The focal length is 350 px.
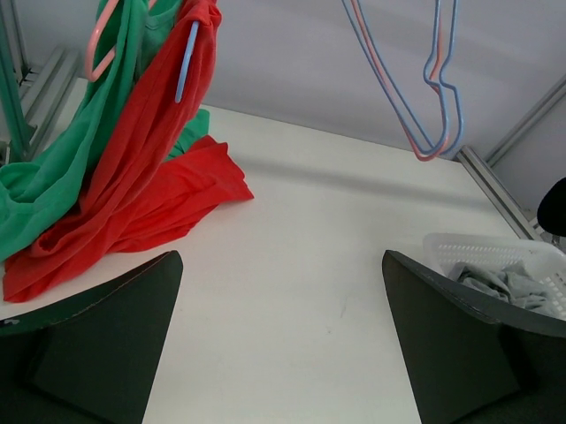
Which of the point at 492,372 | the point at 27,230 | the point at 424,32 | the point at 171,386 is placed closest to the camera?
the point at 492,372

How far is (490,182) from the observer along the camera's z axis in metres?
0.93

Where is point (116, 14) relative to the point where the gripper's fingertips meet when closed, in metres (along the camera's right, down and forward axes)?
(-0.103, -0.143, 0.063)

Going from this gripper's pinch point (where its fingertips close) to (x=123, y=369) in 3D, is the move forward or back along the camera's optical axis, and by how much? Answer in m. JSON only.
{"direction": "back", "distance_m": 0.052}

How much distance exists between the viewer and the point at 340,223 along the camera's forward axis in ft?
2.10

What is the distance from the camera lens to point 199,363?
39.5 cm

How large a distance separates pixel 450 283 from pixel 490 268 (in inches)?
24.24

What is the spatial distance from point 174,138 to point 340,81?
59.2cm

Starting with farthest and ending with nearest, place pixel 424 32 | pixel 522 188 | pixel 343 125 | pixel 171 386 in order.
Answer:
1. pixel 522 188
2. pixel 343 125
3. pixel 424 32
4. pixel 171 386

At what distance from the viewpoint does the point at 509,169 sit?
100.1cm

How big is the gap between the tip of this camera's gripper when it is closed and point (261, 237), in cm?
40.3

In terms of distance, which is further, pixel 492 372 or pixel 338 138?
pixel 338 138

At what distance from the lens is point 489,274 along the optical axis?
0.56 meters

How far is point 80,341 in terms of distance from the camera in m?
0.08

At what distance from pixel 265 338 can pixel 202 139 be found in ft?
1.13

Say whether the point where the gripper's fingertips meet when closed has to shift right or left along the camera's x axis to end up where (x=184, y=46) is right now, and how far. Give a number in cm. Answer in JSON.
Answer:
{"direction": "left", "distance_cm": 6.3}

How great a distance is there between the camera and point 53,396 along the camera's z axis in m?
0.07

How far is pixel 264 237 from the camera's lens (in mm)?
552

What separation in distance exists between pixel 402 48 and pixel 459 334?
0.81 meters

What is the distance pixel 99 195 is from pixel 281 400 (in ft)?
0.98

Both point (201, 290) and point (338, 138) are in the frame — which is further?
point (338, 138)

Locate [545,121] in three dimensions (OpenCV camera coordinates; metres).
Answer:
(0.701, -0.259, 0.924)

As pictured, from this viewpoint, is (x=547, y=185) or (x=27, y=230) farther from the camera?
(x=547, y=185)

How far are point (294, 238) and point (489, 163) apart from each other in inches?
31.53

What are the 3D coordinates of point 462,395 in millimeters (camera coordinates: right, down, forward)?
(43, 43, 84)

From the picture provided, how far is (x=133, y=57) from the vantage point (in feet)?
0.78

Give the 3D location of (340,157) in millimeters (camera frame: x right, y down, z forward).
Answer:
(127, -135, 788)
